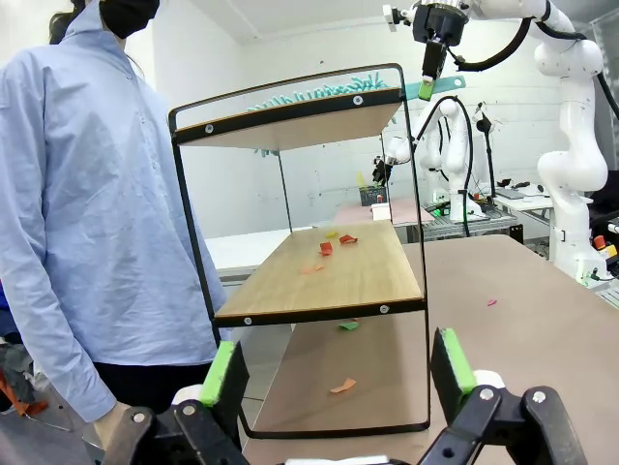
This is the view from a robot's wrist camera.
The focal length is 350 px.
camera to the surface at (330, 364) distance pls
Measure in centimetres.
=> About 49.9 centimetres from the camera.
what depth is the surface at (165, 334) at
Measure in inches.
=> I'd estimate 18.8 inches.
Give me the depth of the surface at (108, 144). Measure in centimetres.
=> The camera is 41.6 centimetres from the surface at (108, 144).
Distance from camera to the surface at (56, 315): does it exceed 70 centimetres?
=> nope
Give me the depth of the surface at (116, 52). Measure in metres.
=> Around 0.461 metres.
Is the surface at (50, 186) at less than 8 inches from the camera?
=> nope
